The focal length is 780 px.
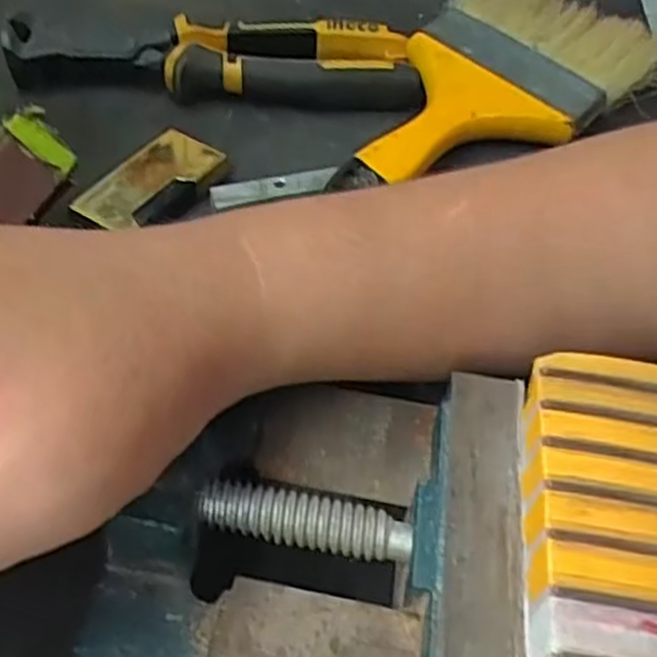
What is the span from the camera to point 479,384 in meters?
0.229

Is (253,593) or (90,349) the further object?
(253,593)

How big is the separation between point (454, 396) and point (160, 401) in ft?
0.297

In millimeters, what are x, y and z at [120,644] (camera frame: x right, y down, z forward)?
(-52, 79, 194)

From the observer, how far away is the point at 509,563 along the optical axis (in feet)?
0.636

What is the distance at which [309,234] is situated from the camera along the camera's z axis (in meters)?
0.211

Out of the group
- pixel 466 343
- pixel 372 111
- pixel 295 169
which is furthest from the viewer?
pixel 372 111

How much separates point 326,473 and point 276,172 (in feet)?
0.566

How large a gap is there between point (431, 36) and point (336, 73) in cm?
5.2

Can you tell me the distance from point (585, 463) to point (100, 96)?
31.4 centimetres

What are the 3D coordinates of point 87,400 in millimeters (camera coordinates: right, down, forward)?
(-49, 14, 155)

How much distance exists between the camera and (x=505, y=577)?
0.627 feet

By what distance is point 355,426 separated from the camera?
0.238 metres

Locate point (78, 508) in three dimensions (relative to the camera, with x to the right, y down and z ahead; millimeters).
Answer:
(-48, 35, 149)

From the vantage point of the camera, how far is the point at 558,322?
243 millimetres

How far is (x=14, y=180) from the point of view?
0.264 metres

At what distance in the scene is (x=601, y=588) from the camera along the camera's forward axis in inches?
6.85

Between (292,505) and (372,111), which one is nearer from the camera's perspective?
(292,505)

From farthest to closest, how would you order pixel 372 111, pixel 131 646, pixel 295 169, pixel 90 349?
pixel 372 111 > pixel 295 169 > pixel 131 646 > pixel 90 349

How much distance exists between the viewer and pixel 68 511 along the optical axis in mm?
148

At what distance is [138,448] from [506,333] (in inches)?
4.82

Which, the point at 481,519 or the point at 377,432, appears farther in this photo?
the point at 377,432

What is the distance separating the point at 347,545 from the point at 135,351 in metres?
0.078
